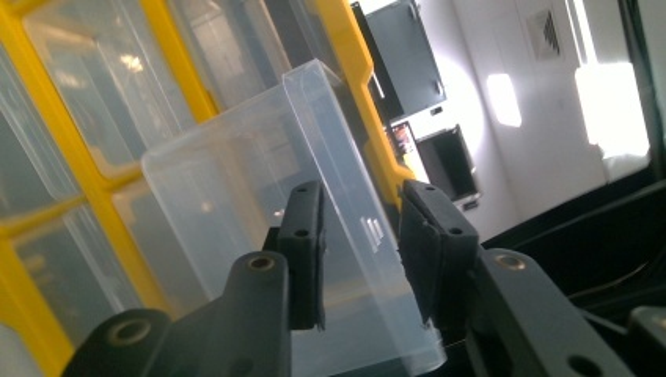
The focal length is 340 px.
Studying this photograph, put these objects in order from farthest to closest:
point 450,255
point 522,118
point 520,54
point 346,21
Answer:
1. point 522,118
2. point 520,54
3. point 346,21
4. point 450,255

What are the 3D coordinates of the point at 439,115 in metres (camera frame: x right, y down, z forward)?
(1.185, -0.803, 3.782)

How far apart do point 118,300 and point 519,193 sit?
4.473m

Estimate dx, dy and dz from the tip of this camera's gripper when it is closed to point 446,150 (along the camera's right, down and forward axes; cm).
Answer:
(120.9, -40.8, 350.9)

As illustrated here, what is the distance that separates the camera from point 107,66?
0.709 feet

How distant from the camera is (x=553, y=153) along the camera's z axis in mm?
3208

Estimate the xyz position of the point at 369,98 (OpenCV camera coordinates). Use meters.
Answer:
(0.021, -0.050, 0.192)

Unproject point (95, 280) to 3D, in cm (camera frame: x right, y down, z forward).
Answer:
(-17.6, 6.9, 25.2)

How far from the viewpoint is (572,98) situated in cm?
277.1

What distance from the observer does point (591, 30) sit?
2408 mm

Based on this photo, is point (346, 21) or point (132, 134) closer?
point (346, 21)

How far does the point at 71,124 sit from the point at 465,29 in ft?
14.124

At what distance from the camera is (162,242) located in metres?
0.234

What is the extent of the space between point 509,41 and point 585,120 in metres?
1.054

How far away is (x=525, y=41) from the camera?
305.0 cm

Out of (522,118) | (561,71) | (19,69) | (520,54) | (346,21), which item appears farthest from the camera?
(522,118)

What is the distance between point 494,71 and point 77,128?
4075 millimetres

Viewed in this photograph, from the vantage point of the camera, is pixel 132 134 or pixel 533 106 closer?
pixel 132 134

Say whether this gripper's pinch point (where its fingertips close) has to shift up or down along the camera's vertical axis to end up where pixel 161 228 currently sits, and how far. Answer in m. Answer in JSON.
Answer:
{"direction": "down", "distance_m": 0.021}

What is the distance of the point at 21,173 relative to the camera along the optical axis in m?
0.239

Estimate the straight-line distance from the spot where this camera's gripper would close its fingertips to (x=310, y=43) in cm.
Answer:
11.7

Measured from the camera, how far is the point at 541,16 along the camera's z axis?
2774 mm

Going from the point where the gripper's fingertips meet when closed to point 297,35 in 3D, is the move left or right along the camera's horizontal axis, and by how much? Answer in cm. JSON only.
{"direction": "left", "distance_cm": 2.8}

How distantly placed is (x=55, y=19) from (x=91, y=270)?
0.171m

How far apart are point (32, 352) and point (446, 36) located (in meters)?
4.251

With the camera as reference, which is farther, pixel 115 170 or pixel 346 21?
pixel 115 170

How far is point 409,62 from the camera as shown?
12.189ft
